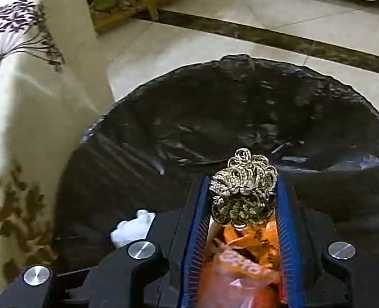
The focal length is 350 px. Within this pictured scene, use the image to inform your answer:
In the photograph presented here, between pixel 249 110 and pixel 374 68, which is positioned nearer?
pixel 249 110

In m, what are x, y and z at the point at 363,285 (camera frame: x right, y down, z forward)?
(0.036, 0.030, 0.066)

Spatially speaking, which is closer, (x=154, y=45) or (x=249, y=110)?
(x=249, y=110)

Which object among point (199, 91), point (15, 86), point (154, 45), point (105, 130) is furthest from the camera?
point (154, 45)

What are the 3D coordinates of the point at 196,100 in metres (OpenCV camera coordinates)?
(0.007, -0.053, 0.344)

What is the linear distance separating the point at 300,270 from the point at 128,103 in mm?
266

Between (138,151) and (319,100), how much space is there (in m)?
0.170

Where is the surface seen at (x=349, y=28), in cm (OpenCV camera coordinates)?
(61.5, -47.7, 117.9)

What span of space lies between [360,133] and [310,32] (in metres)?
1.077

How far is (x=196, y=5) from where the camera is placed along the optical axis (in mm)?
1417

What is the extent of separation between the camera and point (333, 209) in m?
0.249

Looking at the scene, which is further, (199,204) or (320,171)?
(320,171)

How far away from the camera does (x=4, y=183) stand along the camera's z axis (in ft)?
0.592

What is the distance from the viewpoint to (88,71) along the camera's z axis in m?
0.442

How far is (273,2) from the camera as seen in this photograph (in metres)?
1.351

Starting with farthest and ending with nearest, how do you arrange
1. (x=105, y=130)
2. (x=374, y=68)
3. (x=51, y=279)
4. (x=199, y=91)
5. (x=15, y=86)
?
(x=374, y=68)
(x=199, y=91)
(x=105, y=130)
(x=15, y=86)
(x=51, y=279)

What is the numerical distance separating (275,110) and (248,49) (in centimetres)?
92.7

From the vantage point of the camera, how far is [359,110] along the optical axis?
26.6 cm

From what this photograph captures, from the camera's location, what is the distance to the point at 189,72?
1.079ft

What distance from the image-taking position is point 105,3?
4.419ft

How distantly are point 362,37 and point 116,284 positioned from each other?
133.5 cm

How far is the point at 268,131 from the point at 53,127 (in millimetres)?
209

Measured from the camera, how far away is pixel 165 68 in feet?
3.927
